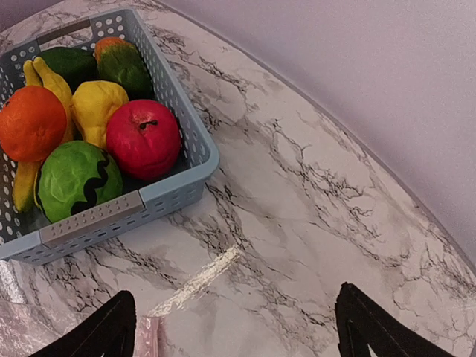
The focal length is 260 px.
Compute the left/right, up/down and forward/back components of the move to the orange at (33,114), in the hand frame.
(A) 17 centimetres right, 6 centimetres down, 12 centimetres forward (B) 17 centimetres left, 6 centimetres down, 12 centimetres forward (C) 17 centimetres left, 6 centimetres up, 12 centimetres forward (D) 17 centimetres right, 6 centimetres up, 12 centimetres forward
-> (C)
